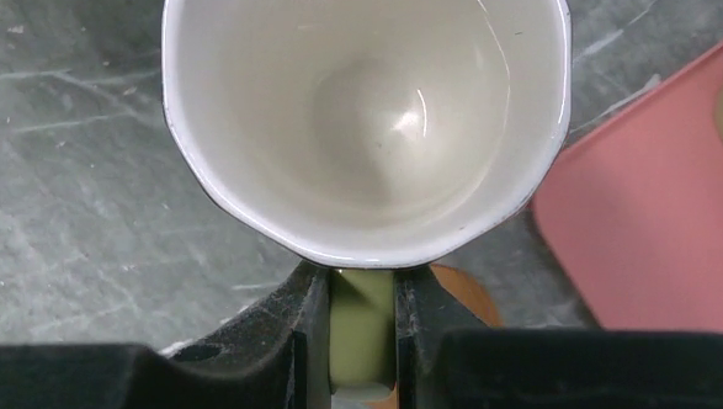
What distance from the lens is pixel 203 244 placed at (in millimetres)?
297

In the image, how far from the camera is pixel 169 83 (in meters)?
0.106

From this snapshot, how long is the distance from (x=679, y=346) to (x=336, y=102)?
11.1 centimetres

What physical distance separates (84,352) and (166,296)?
0.275m

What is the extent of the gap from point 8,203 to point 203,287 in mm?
110

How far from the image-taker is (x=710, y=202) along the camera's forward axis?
0.327m

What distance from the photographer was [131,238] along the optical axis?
0.293 meters

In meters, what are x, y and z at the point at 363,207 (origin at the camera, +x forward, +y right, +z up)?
(0.125, 0.001, -0.001)

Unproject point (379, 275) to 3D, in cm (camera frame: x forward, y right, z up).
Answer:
(11.3, 0.4, -1.5)

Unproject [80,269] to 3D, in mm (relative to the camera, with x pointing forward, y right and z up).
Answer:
(290, -147, -34)

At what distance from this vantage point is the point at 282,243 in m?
0.106

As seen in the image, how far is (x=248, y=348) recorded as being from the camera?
0.077 metres

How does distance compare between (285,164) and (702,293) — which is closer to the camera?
(285,164)

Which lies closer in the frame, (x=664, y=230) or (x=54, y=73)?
(x=54, y=73)

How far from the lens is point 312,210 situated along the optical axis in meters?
0.118

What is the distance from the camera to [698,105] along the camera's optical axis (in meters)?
0.331

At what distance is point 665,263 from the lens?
320 millimetres

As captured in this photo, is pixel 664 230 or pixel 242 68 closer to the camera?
pixel 242 68

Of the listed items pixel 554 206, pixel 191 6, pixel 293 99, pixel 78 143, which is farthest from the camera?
pixel 554 206

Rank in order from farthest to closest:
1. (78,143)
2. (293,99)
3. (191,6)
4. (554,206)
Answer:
(554,206) > (78,143) > (293,99) > (191,6)

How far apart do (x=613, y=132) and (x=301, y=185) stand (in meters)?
0.265

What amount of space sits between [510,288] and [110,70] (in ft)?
0.846

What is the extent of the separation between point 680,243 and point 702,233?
0.017 metres
